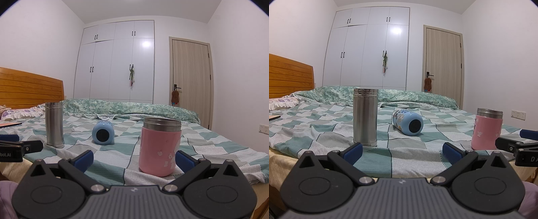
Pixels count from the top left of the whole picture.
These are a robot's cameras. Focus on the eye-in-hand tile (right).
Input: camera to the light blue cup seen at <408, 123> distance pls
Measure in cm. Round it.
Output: 41 centimetres
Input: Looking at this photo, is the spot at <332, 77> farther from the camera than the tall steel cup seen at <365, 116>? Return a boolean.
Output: true
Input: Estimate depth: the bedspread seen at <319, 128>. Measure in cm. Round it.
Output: 37 centimetres
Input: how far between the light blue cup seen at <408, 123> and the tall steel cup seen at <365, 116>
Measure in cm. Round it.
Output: 16 centimetres
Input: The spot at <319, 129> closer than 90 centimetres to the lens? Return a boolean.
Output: true
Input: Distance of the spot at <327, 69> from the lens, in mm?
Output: 2195 millimetres
